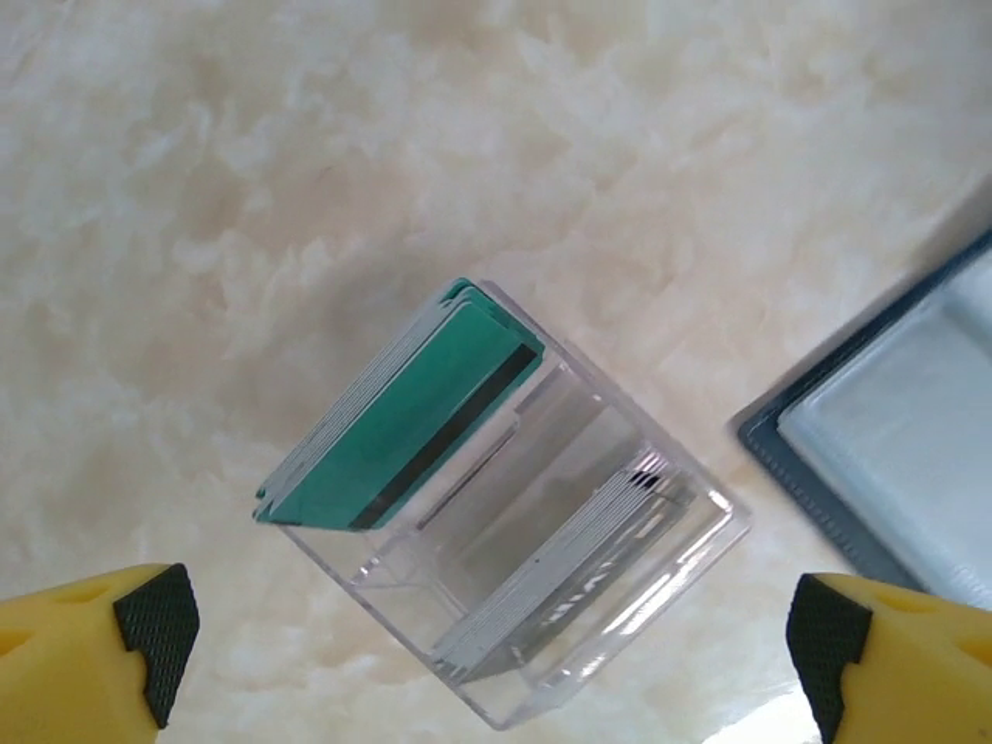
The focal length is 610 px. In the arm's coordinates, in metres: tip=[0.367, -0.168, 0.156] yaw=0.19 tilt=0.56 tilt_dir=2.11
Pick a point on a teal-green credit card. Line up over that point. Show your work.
Teal-green credit card: pixel (411, 427)
Spot straight below the gripper: (568, 490)
Error right in the picture: about -0.043 m
Error up in the picture: about 0.025 m
Picture right, in the arm's axes = (cos(yaw), sin(yaw)) = (cos(0.19), sin(0.19)) = (0.982, 0.189)
Picture up, in the arm's axes = (-sin(yaw), cos(yaw)) = (-0.189, 0.982)
Move = error right * picture right + error up * picture up = -0.043 * (0.982, 0.189) + 0.025 * (-0.189, 0.982) = (-0.047, 0.016) m
Target = tip + move = (0.367, -0.168) + (-0.047, 0.016) = (0.320, -0.152) m
Distance to move = sqrt((-0.047)^2 + 0.016^2) = 0.050 m
Lined up before the move (within 0.02 m)? 0.050 >= 0.02, so no
